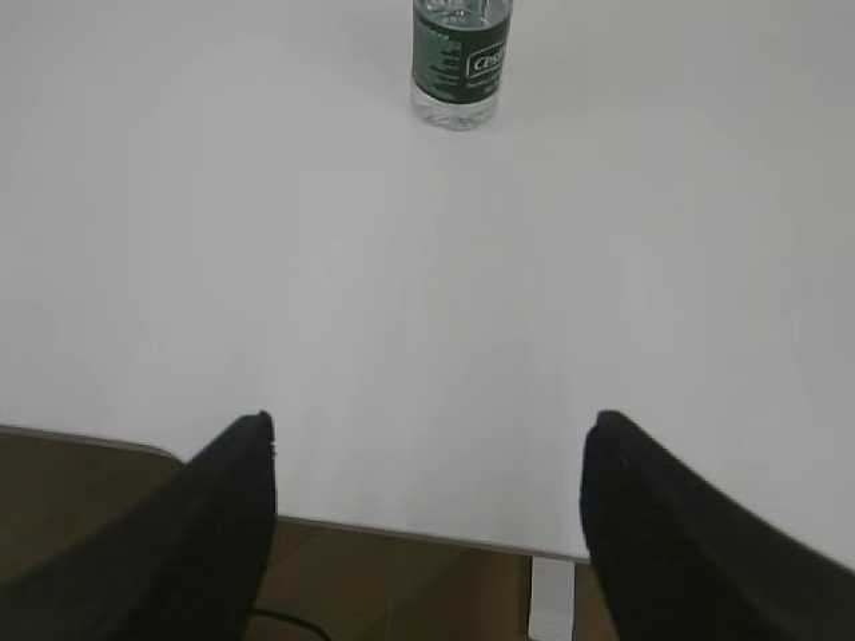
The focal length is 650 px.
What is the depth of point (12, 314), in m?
0.36
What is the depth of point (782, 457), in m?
0.34
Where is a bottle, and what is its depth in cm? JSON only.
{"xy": [461, 34], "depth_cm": 36.8}
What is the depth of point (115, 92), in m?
0.44
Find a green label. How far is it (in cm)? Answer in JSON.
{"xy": [456, 60], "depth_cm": 38.4}
